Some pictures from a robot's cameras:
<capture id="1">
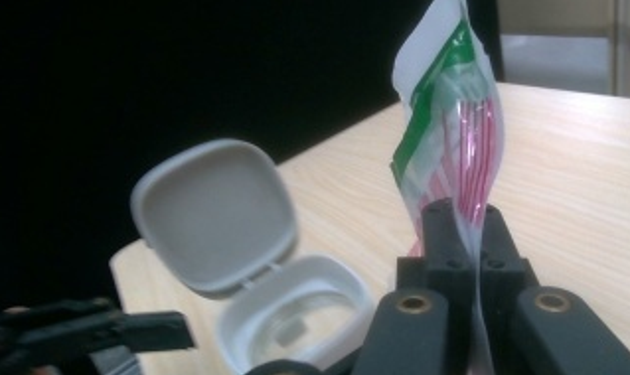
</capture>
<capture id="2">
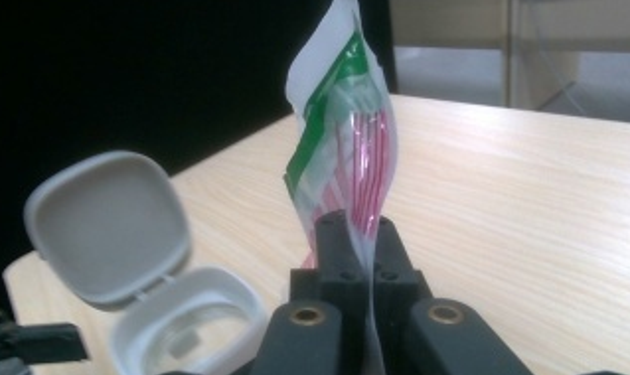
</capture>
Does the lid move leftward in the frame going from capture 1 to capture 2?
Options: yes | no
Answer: yes
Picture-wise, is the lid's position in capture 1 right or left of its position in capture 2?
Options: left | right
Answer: right
